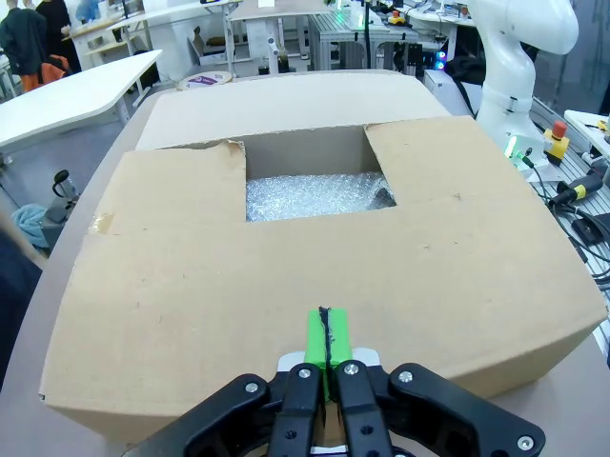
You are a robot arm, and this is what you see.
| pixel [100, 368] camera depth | 152 mm |
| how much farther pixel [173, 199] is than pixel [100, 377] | 105 mm |
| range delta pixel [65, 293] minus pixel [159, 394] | 41 mm |
